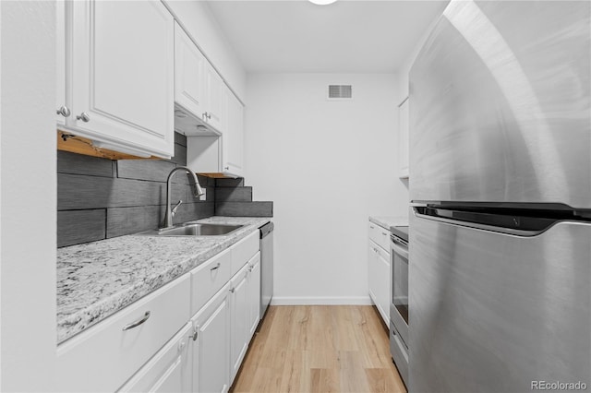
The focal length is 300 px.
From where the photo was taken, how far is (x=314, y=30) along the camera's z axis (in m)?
2.40

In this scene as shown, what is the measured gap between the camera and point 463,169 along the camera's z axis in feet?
2.10

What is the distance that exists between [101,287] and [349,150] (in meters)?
2.84

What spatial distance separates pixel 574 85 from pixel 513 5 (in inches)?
7.6

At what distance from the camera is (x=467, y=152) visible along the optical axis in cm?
62

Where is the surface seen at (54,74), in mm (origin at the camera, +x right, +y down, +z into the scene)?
(-308, -156, 378)

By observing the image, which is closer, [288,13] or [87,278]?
[87,278]

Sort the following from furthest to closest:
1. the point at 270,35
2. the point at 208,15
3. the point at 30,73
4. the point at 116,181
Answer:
the point at 270,35, the point at 208,15, the point at 116,181, the point at 30,73

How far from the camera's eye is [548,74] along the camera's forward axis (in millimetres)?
421

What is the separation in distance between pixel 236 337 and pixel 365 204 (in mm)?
2000

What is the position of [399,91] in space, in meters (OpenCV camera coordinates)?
(1.10, -1.11, 3.13)

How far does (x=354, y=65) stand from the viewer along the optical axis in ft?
9.99

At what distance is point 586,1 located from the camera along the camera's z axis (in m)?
0.38

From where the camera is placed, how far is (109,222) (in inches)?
59.5

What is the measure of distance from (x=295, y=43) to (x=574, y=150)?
8.52 feet

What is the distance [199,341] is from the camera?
1.18 m

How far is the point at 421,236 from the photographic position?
2.93ft

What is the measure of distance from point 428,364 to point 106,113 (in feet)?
4.23

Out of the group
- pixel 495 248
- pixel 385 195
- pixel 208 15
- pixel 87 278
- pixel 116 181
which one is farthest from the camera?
pixel 385 195

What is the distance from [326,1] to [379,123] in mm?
1523

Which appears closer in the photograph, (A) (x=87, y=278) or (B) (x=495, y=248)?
(B) (x=495, y=248)

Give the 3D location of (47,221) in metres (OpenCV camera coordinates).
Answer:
(-0.30, 0.03, 0.36)

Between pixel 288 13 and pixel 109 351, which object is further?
pixel 288 13
